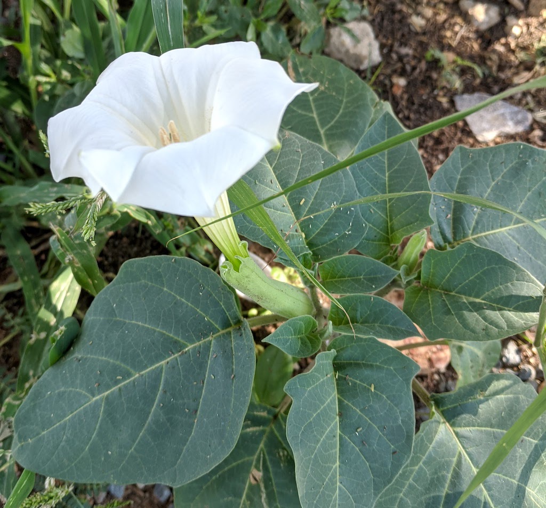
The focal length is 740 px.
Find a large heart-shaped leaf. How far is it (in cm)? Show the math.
Location: (144, 382)
Opposite edges: (51, 475), (231, 294)
Apparent span = √((231 − 51)² + (475 − 294)²) = 255 px
Actual span ≈ 14.9 cm
Depth = focal length × actual span / apparent span = 740 × 14.9 / 255 = 43.2 cm
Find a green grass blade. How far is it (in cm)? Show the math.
Location: (272, 231)
Opposite edges: (233, 185), (349, 320)
Apparent span = √((349 − 233)² + (320 − 185)²) = 178 px
Actual span ≈ 9.1 cm
Depth = focal length × actual span / apparent span = 740 × 9.1 / 178 = 37.8 cm
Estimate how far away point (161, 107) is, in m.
0.398
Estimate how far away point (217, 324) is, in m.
0.457
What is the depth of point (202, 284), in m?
0.456
